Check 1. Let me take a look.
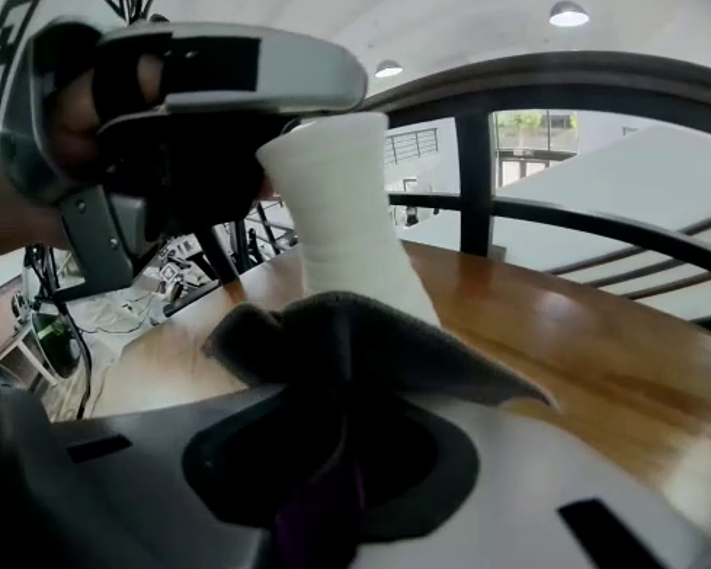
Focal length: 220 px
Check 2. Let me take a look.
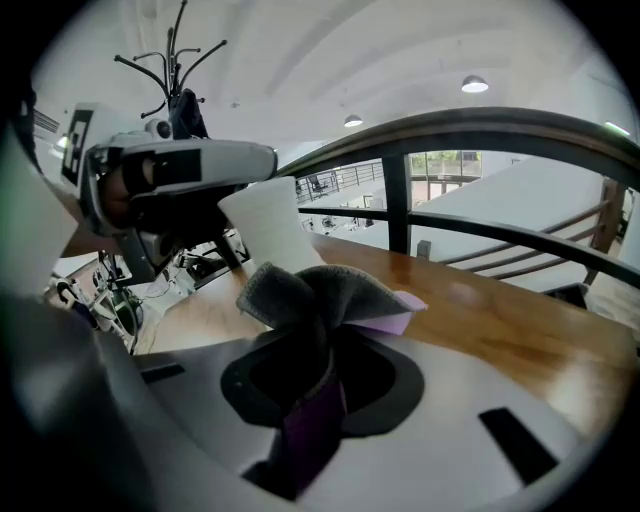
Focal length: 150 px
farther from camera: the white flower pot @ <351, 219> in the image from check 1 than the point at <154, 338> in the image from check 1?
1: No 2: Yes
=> 1
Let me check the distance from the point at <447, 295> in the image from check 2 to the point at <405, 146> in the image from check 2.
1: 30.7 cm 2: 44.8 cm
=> 1
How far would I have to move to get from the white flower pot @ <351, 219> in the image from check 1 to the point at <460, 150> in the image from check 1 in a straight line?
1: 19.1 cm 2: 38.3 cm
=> 2
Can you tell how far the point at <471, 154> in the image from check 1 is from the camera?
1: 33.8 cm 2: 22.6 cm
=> 1
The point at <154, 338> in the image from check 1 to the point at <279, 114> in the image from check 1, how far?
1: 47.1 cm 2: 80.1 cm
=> 1
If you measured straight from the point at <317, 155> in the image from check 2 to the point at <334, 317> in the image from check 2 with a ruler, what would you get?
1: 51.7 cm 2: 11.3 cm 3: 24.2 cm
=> 1
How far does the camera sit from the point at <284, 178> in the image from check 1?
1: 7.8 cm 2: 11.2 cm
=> 1
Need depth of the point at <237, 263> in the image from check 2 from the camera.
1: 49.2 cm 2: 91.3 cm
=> 1
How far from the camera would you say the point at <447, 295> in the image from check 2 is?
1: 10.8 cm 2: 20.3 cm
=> 2
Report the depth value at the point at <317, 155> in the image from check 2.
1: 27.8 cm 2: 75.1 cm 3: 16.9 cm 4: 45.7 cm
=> 4
